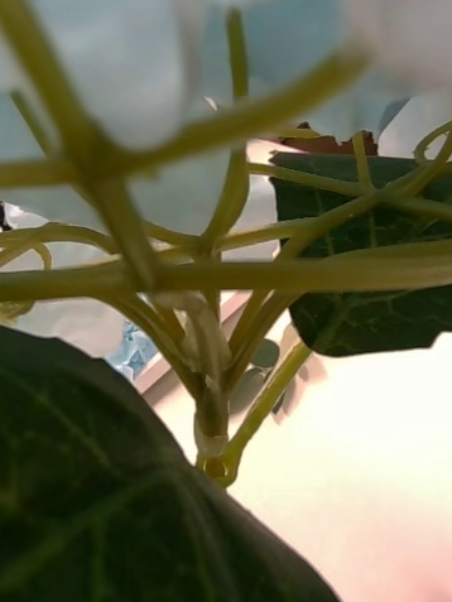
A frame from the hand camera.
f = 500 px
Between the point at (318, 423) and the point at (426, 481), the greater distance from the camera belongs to the point at (318, 423).
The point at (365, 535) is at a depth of three hundred seventy-two millimetres.
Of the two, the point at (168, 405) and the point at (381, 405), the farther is the point at (168, 405).
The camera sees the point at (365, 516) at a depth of three hundred eighty millimetres.
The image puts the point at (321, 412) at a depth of four hundred sixty-two millimetres.
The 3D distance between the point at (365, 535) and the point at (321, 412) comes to one hundred seventeen millimetres.
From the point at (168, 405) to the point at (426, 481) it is three hundred ten millimetres.
